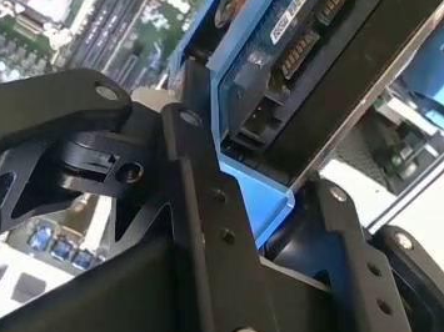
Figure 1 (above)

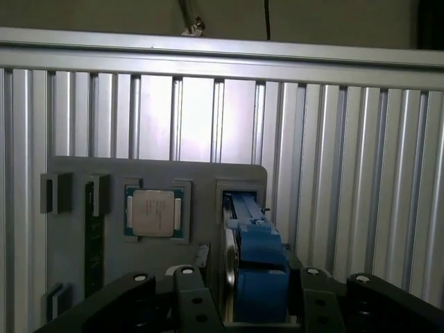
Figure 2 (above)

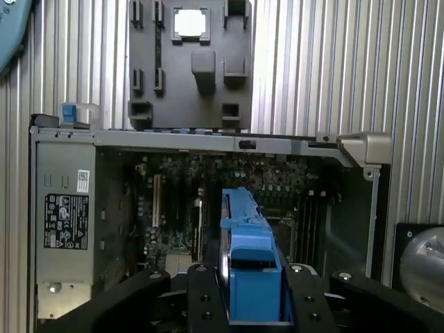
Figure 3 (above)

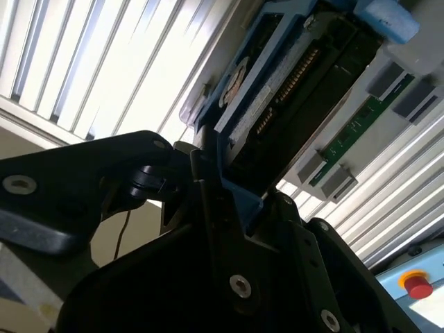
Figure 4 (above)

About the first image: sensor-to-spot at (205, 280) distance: 7 cm.
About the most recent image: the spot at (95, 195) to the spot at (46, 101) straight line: 26 cm.
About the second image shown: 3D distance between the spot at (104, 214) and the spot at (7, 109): 14 cm.
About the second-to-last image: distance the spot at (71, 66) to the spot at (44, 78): 5 cm.
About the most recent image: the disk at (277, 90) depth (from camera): 12 cm.
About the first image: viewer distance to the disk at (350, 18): 11 cm.
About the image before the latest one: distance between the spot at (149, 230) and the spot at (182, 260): 7 cm.
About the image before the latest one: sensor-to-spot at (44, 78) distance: 47 cm.
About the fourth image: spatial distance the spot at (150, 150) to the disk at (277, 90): 6 cm.
